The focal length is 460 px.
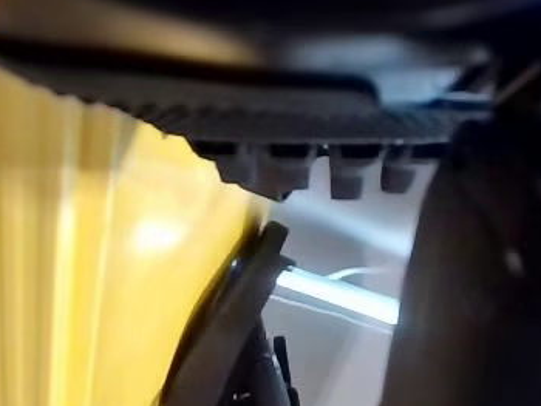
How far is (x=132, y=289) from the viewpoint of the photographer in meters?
0.185

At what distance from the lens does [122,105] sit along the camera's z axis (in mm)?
68

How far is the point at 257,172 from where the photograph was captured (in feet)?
0.370

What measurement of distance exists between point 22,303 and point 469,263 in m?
0.134

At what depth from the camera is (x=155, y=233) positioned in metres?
0.188

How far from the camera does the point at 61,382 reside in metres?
0.163

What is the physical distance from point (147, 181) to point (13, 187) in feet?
0.157

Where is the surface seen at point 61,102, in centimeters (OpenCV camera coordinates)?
(-4.5, -2.2, 10.8)

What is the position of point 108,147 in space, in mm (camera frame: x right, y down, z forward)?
(-42, -14, 128)

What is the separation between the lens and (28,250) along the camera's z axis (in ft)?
0.428

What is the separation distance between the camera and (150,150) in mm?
156

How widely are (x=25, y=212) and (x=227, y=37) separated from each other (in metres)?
0.092

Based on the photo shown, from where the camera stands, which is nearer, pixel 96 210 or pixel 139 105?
pixel 139 105

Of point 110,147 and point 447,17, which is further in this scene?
point 110,147

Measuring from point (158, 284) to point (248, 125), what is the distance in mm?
163

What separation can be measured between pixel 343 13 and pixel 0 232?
113mm

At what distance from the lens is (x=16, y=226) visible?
4.95 inches

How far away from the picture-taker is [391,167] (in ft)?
0.379

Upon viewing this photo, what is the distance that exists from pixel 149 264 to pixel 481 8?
0.170 meters

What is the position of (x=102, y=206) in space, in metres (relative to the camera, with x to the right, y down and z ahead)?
(-0.047, 0.001, 0.137)

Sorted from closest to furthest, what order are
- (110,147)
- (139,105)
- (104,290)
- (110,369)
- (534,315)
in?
(534,315)
(139,105)
(110,147)
(104,290)
(110,369)

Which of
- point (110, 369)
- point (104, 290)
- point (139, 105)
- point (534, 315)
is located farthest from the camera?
point (110, 369)

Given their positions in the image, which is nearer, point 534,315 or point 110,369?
point 534,315
